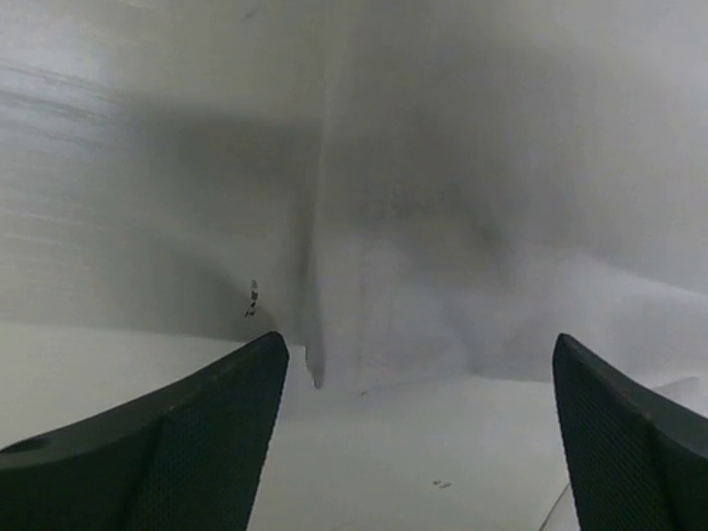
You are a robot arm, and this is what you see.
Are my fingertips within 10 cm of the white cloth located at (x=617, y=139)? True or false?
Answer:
True
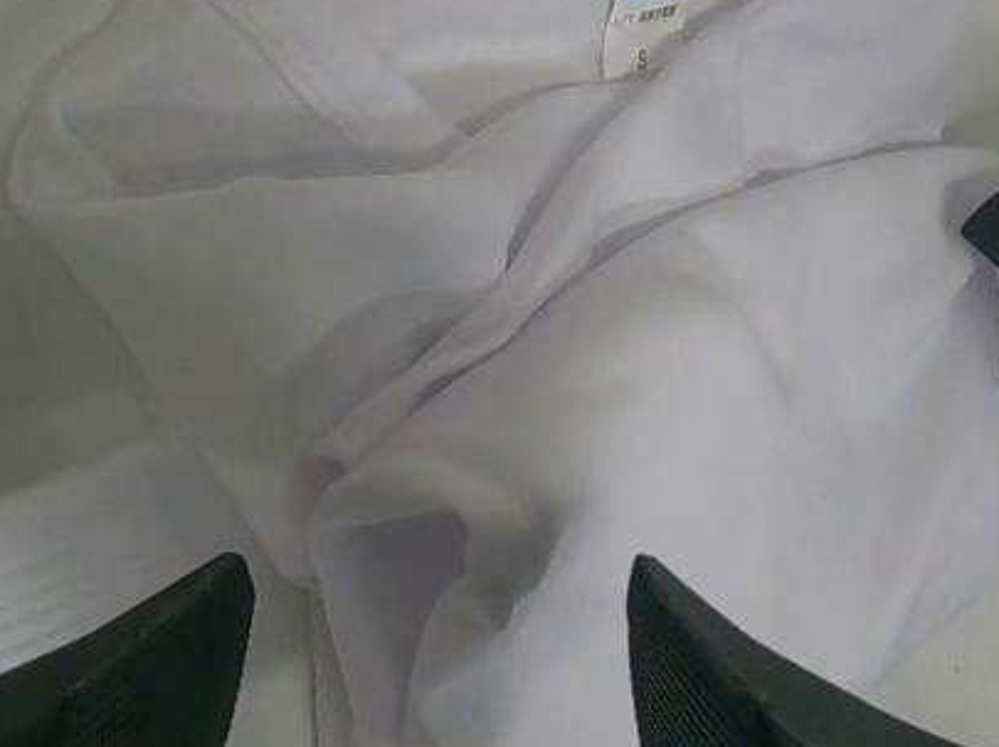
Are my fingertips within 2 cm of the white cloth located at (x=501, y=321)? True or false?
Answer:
False
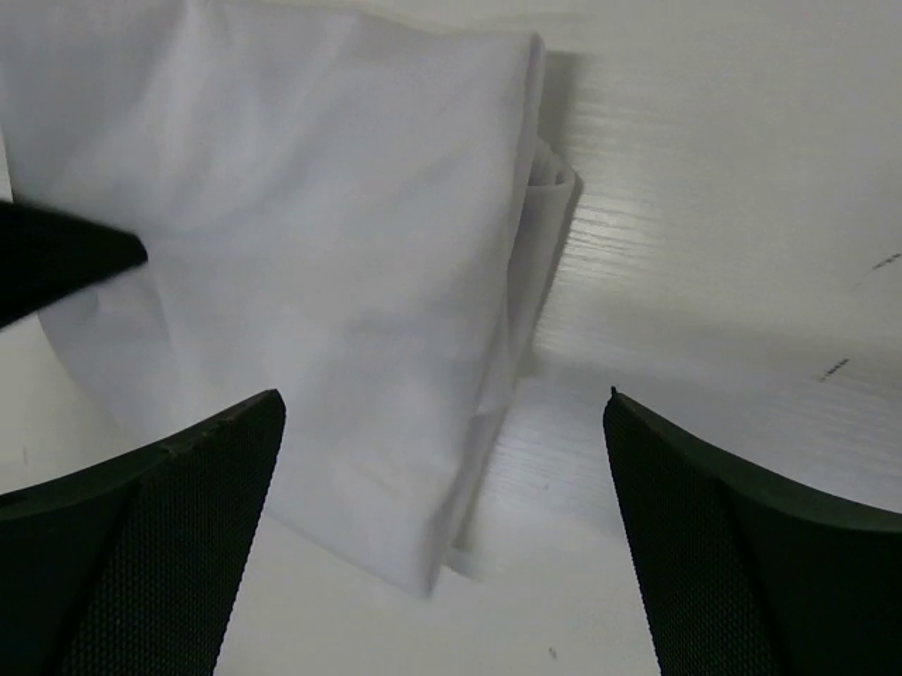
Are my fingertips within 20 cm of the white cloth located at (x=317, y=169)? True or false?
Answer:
True
